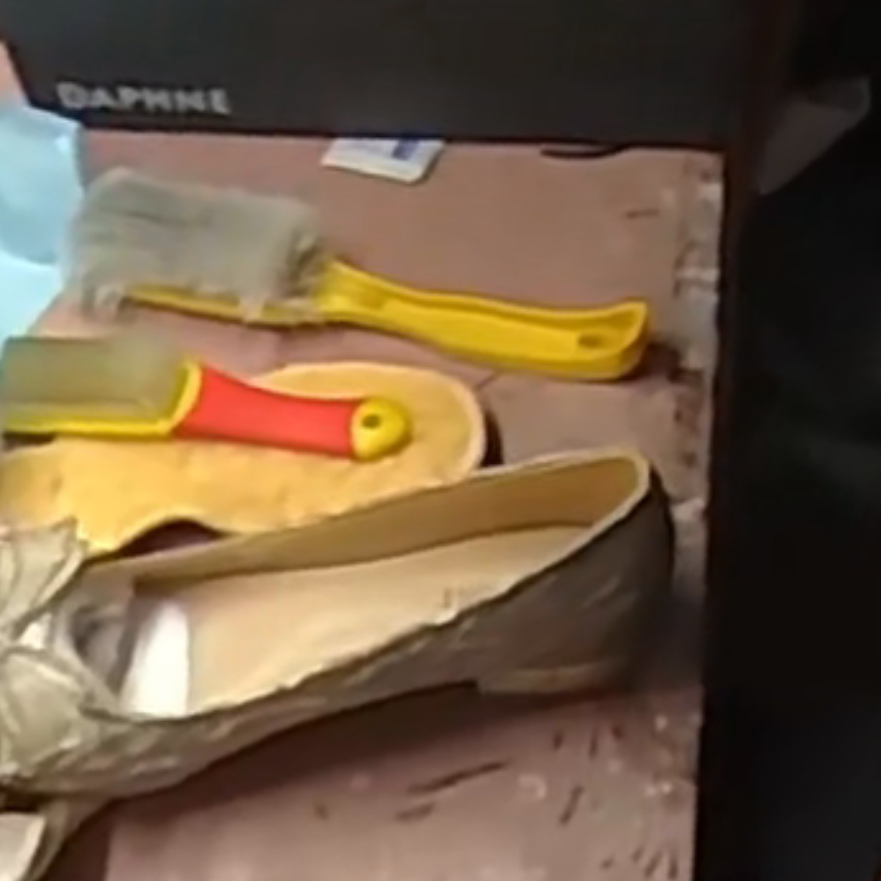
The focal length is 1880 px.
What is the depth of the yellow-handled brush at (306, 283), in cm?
71.6
